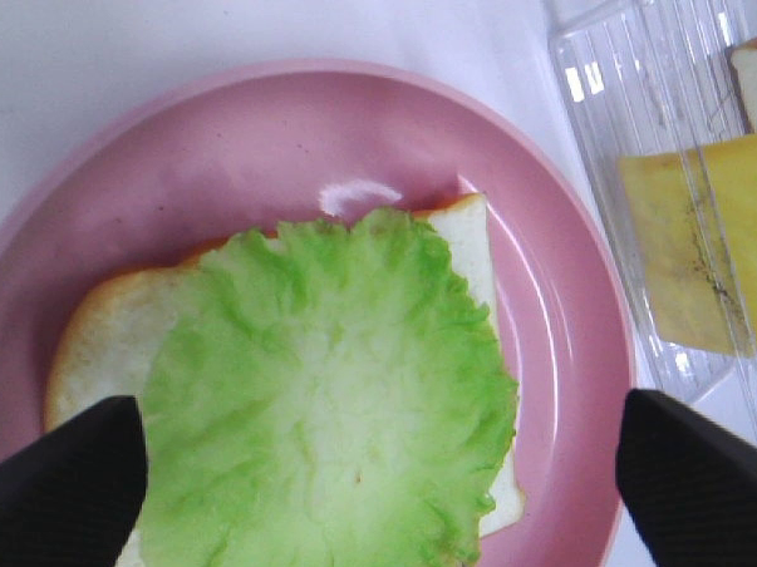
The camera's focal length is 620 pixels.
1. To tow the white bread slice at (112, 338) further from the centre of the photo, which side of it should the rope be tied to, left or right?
left
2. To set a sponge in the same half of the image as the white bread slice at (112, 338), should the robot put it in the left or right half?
left
